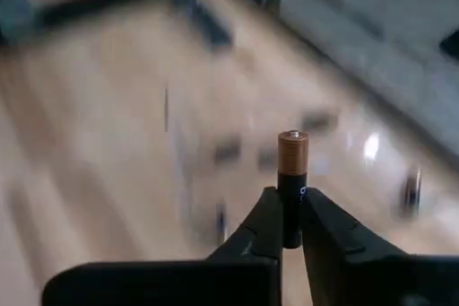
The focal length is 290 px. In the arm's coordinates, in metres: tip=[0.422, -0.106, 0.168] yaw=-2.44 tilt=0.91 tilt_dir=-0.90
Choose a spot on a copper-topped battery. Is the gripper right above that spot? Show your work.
Copper-topped battery: at (292, 171)
Spot straight below the gripper: (293, 200)
Offset right in the picture ≈ -0.003 m
Offset up in the picture ≈ 0.003 m
Picture right, in the arm's axes = (cos(yaw), sin(yaw)) = (cos(-2.44), sin(-2.44)) = (-0.764, -0.645)
Picture up, in the arm's axes = (-sin(yaw), cos(yaw)) = (0.645, -0.764)
Move = offset right × picture right + offset up × picture up = -0.003 × (-0.764, -0.645) + 0.003 × (0.645, -0.764) = (0.004, 0.000) m
New position = tip + move = (0.422, -0.106) + (0.004, 0.000) = (0.426, -0.106) m
Length of the move = √(0.004² + 0.000²) = 0.004 m
Lined up (within 0.02 m)? 0.004 < 0.02, so yes
